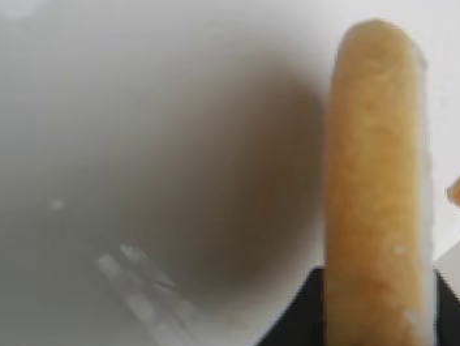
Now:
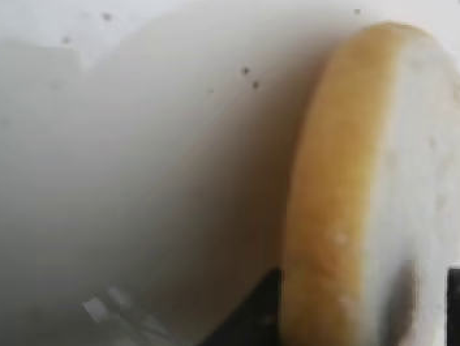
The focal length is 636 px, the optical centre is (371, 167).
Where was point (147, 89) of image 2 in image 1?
out of view
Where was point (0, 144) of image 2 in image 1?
out of view
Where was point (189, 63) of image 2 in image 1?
out of view
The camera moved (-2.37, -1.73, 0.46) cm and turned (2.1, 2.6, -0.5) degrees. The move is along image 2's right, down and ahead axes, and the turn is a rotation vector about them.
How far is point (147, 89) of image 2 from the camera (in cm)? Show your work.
Match in image 1: out of view, so can't triangulate
Depth ~ 11.4 cm
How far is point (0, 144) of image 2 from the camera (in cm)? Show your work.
Match in image 1: out of view, so can't triangulate
Depth ~ 10.1 cm
